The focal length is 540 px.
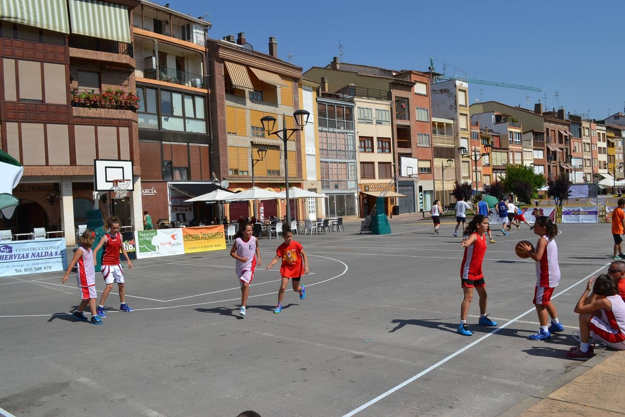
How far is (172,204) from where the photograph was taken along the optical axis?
1444 inches

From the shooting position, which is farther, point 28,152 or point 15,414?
point 28,152

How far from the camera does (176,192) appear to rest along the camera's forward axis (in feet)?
120

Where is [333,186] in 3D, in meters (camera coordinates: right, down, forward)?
(2.05, -2.15, 52.78)

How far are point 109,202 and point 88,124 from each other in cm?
523

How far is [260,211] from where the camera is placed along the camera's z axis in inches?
1686

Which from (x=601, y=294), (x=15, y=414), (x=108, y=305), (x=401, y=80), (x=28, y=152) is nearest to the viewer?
(x=15, y=414)

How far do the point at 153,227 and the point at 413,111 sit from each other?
3756cm

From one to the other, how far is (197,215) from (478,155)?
42904 millimetres

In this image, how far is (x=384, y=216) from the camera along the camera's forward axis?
2984cm

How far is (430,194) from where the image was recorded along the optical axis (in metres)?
64.3

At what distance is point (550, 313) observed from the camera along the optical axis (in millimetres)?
7371

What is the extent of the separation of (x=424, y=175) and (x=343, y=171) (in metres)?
14.0

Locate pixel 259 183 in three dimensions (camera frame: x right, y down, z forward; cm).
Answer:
(-421, -200, 4294)

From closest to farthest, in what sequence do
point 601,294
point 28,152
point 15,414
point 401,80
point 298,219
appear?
1. point 15,414
2. point 601,294
3. point 28,152
4. point 298,219
5. point 401,80

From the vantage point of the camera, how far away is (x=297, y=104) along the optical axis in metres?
47.1

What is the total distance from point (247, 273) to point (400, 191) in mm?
51636

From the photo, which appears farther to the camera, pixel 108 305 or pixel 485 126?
pixel 485 126

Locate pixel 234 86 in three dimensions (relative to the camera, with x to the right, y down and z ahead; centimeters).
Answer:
(-587, -912, 4047)

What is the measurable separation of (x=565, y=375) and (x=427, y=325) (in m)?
2.73

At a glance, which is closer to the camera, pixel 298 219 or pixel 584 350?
pixel 584 350

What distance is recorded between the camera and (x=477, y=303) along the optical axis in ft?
32.7

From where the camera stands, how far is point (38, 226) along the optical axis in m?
32.2
